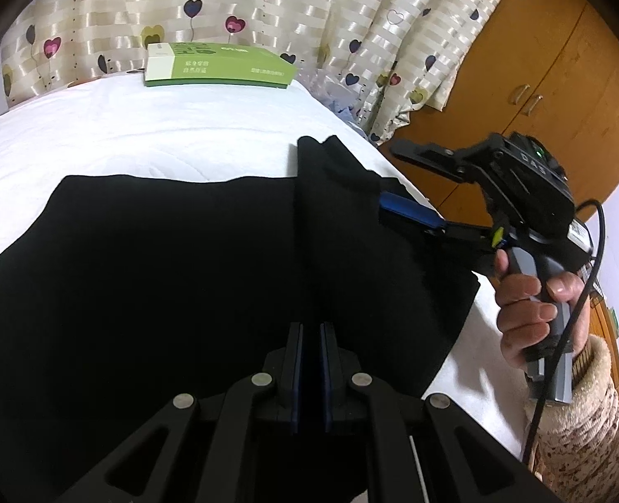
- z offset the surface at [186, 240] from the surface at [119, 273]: 0.03 m
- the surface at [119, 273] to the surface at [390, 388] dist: 0.12 m
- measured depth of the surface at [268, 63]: 0.31 m
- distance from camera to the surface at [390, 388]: 0.07 m
